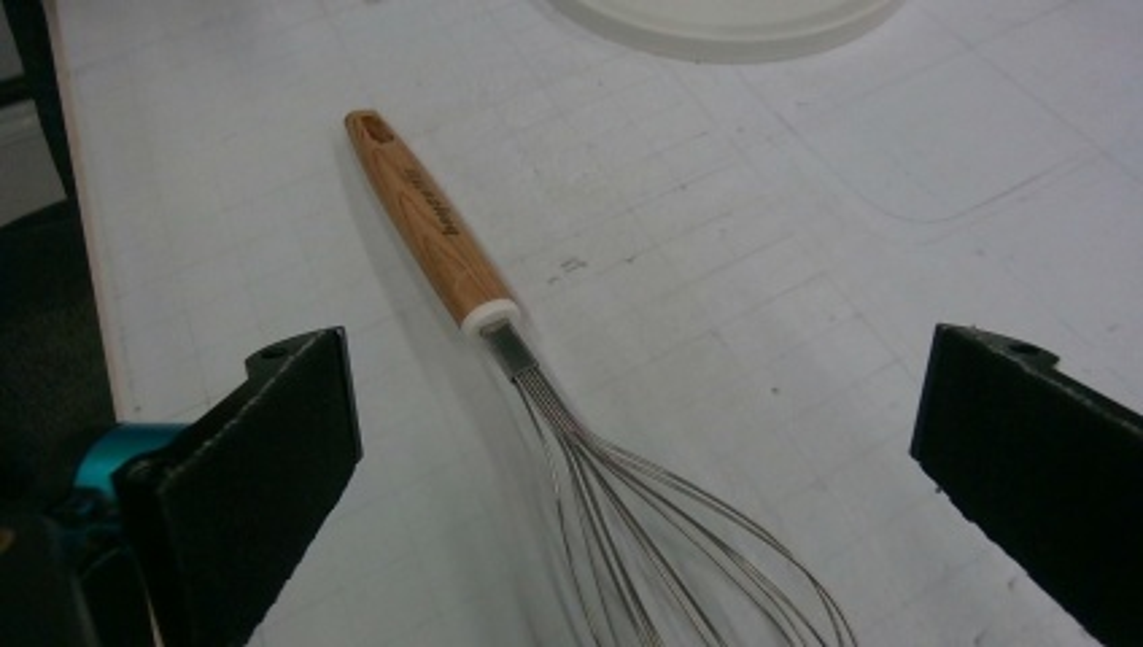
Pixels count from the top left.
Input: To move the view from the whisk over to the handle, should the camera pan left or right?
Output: left
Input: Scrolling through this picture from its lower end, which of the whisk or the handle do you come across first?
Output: the whisk
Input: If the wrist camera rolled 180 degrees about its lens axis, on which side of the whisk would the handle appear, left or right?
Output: right
